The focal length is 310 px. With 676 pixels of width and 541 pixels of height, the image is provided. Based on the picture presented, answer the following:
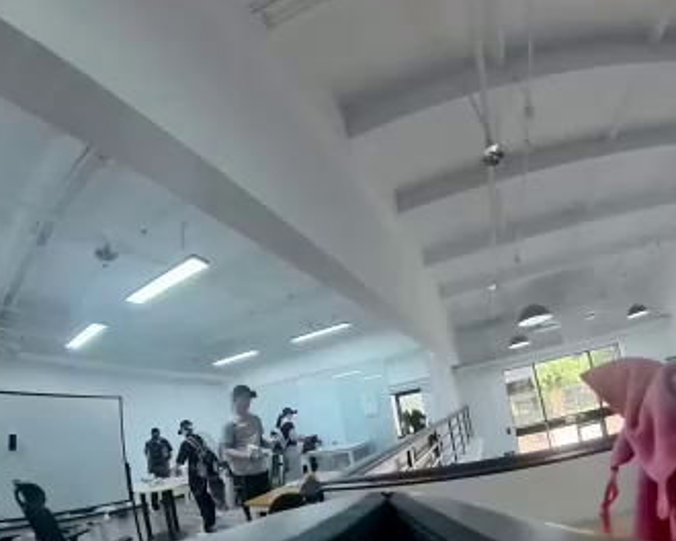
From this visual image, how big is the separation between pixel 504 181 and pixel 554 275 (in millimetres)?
3831

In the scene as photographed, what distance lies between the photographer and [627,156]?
314.3 cm

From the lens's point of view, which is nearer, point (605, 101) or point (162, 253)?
point (605, 101)

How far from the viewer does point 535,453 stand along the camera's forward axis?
2.821ft

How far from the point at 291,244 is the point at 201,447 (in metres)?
3.481

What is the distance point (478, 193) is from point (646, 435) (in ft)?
14.171

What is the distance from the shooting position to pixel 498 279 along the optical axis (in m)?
5.806

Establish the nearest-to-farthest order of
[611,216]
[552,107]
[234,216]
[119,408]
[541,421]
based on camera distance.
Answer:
[234,216] → [119,408] → [552,107] → [611,216] → [541,421]

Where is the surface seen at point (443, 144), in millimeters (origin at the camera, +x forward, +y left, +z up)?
(3249, -1095, 1409)

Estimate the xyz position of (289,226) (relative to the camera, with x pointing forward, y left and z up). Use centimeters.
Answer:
(147.8, 22.3, 20.6)

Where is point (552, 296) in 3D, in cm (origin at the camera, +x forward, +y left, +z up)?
(613.2, -490.8, -39.3)

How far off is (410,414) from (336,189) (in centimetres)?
505.2

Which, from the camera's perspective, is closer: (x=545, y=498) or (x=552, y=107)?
(x=545, y=498)

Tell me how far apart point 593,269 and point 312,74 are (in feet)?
22.646

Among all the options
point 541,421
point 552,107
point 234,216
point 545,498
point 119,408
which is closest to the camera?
point 545,498

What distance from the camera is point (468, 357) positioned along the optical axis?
20.925 ft

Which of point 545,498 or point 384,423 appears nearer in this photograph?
point 545,498

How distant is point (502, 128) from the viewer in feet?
9.883

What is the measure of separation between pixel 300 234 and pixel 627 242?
6.690 metres

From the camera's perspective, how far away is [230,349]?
267.41 inches

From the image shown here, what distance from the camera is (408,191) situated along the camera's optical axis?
394.1 cm

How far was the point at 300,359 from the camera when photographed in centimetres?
665.6

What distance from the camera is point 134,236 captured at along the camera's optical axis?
363.5 cm
